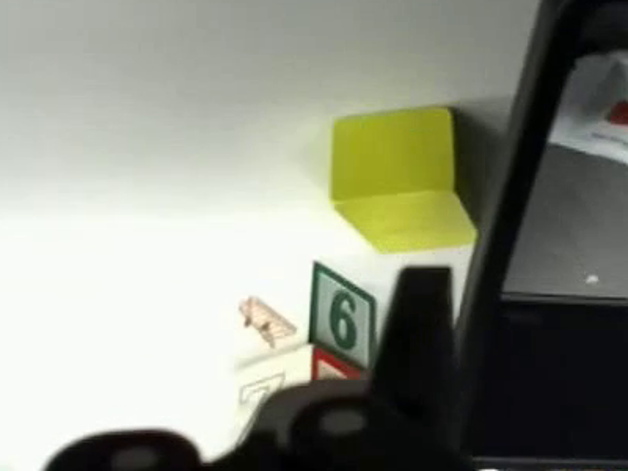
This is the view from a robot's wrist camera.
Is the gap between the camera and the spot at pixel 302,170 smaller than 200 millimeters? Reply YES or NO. NO
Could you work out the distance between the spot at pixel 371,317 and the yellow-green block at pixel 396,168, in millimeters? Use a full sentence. The real-world distance between the spot at pixel 371,317 and the yellow-green block at pixel 396,168 is approximately 83 millimeters.
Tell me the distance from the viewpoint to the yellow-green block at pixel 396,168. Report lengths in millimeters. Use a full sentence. From the lens, the yellow-green block at pixel 396,168 is about 282 millimeters away.
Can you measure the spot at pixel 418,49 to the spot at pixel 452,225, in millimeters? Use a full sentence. In the real scene, the spot at pixel 418,49 and the spot at pixel 452,225 are separated by 51 millimeters, point to point.
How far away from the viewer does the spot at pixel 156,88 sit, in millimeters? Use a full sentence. Looking through the camera, the spot at pixel 156,88 is about 284 millimeters away.
